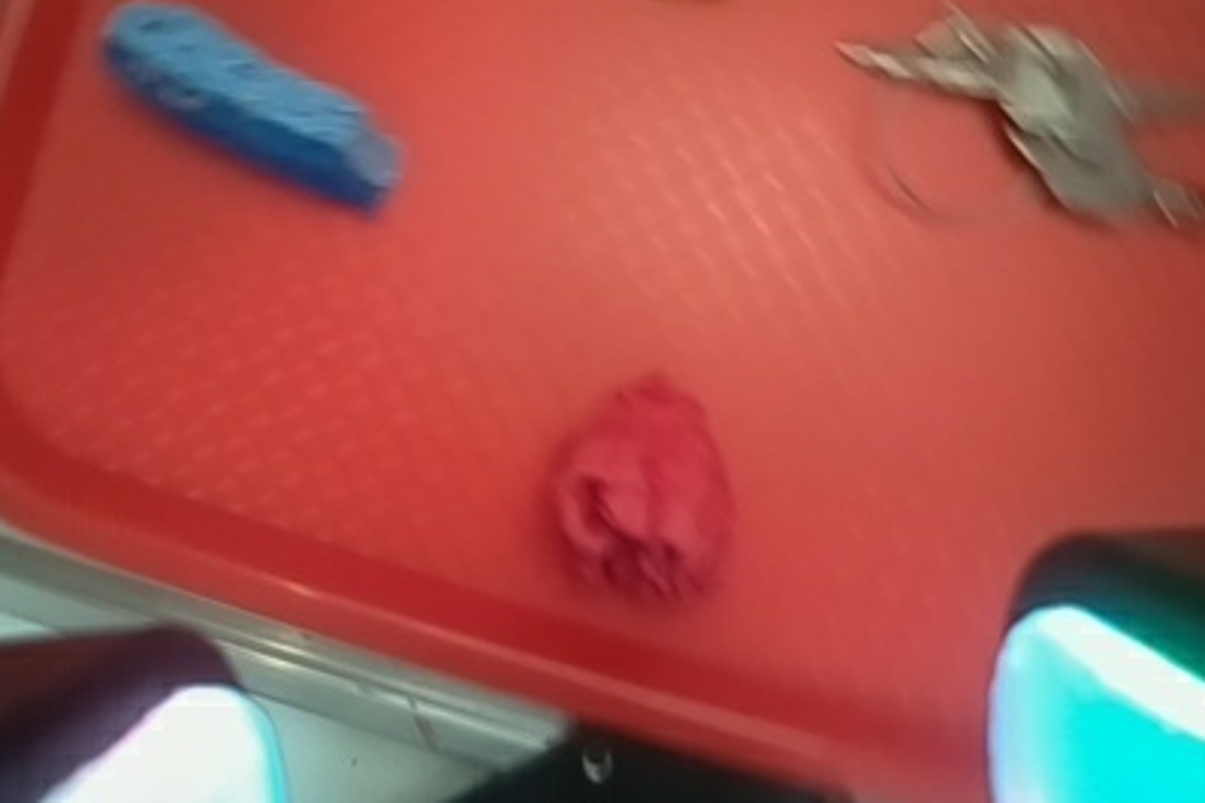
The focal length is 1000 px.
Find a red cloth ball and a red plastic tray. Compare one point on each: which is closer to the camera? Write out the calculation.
Red cloth ball: at (644, 502), depth: about 20.6 cm
Red plastic tray: at (294, 409), depth: about 24.7 cm
Comparison: 20.6 < 24.7
Closer to the camera: red cloth ball
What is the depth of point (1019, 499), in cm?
24.9
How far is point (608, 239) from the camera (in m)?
0.250
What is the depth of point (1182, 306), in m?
0.252
